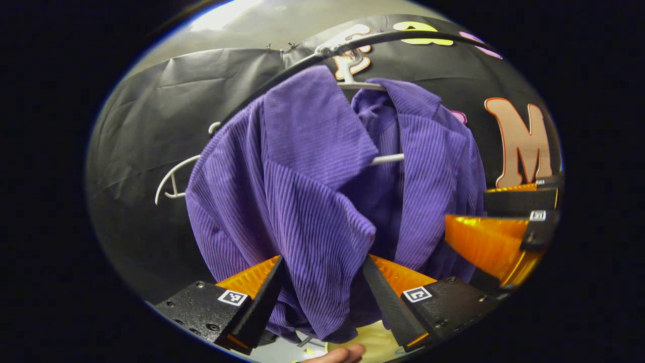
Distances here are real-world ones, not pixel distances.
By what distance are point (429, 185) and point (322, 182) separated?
9.4 cm

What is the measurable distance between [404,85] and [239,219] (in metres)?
0.223

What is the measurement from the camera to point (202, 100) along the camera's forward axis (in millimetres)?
401

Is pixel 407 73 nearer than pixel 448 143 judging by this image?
No

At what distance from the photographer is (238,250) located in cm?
12.9

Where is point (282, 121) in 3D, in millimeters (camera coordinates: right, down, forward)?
(-33, -58, 119)

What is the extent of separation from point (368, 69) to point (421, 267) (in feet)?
2.075

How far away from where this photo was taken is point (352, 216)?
0.109 m

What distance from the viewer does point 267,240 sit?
136mm

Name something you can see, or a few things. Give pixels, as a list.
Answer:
- empty hanger (171, 179)

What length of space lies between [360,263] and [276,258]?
0.072 metres

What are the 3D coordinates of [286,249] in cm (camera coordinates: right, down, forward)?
(-2.8, 5.8, 11.5)

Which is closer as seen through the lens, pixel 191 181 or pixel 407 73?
pixel 191 181

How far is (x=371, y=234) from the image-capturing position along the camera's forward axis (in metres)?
0.103

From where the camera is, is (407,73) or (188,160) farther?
(407,73)

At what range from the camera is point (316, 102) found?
0.385 ft

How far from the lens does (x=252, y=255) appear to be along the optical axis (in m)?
0.126

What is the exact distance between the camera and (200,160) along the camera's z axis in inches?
4.90
